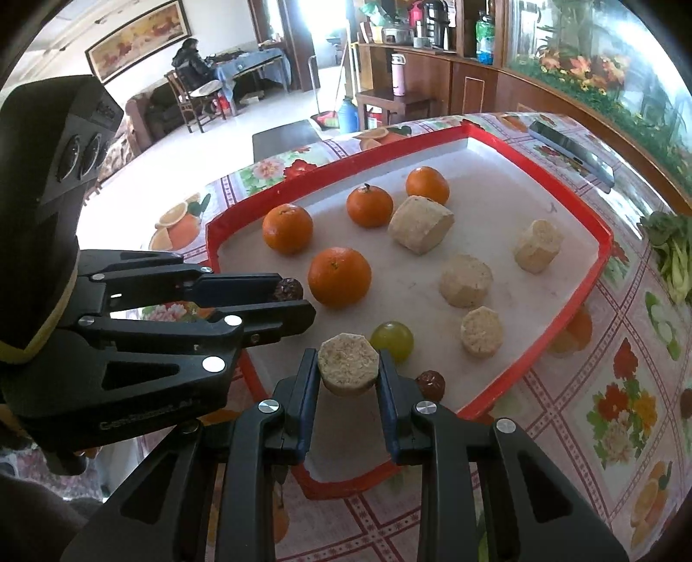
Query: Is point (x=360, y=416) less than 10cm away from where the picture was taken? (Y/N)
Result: N
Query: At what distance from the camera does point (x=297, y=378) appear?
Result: Roughly 9.3cm
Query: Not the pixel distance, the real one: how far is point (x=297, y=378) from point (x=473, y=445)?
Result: Roughly 6.5cm
